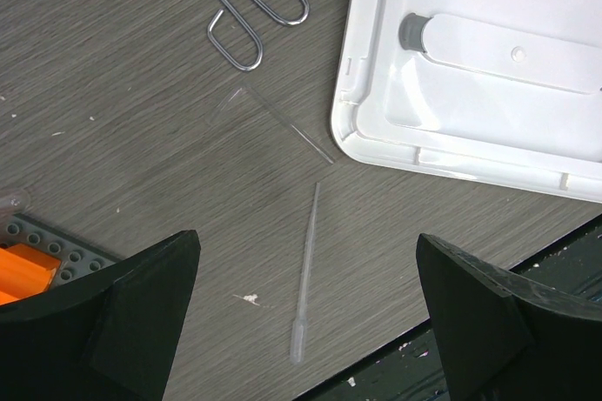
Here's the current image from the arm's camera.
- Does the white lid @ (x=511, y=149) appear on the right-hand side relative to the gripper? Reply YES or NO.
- YES
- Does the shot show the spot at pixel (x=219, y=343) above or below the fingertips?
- The spot at pixel (x=219, y=343) appears below the fingertips in the shot.
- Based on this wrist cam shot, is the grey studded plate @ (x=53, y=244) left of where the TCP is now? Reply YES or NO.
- YES
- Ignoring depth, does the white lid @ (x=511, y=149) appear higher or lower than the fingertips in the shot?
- In the shot, the white lid @ (x=511, y=149) appears higher than the fingertips.
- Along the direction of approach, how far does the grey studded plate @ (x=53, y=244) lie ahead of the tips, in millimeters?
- 71 mm or so.
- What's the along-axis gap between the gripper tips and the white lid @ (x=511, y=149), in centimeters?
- Approximately 14.9 cm.
